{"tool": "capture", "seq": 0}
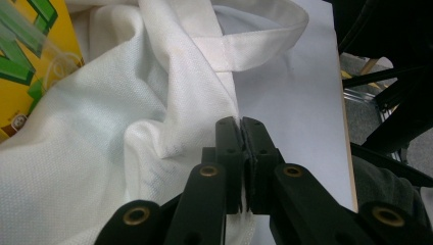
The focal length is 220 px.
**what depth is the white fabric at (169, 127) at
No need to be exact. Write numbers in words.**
four inches

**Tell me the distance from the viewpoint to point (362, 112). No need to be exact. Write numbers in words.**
forty-nine inches

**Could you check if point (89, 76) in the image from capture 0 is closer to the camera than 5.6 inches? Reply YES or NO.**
YES

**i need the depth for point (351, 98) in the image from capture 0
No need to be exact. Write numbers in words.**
fifty-one inches

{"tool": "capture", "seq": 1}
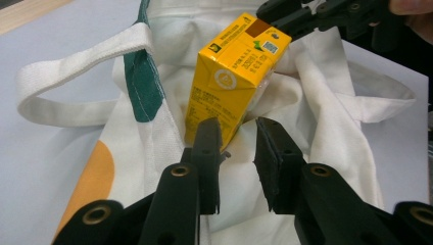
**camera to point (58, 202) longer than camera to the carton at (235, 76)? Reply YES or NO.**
YES

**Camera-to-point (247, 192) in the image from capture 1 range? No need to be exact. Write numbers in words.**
six inches

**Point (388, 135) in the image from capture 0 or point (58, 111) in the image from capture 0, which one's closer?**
point (58, 111) in the image from capture 0

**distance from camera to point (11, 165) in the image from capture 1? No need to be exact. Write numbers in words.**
seven inches

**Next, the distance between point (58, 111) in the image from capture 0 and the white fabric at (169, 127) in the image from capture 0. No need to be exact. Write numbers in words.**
two inches

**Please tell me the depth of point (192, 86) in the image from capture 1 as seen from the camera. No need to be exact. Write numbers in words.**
six inches

